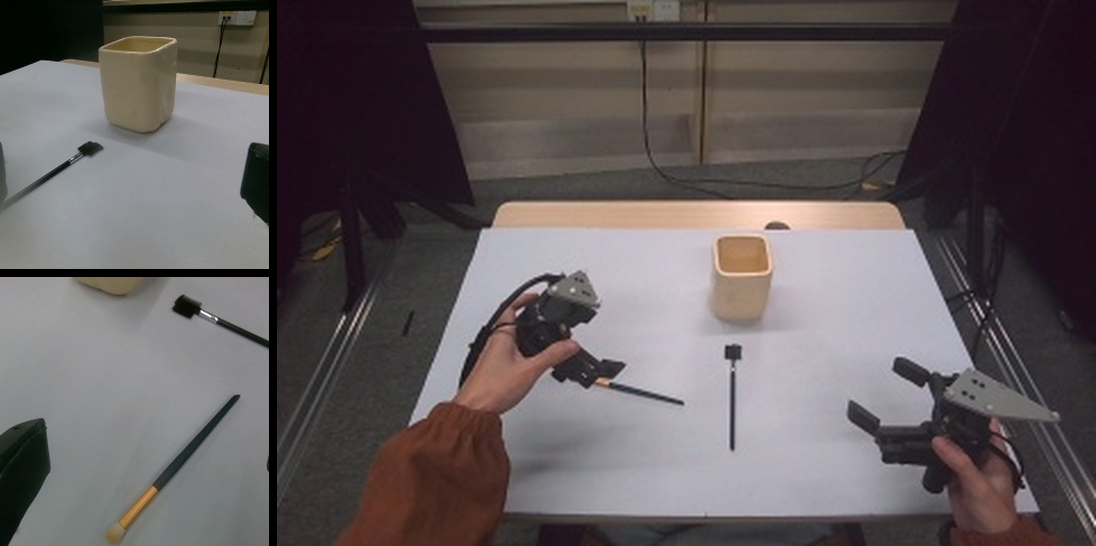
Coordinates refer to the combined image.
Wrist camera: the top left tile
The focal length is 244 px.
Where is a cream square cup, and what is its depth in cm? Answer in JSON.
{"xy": [137, 84], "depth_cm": 28.8}
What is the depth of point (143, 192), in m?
0.241
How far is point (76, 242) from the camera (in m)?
0.202
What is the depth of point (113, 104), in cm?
33.0
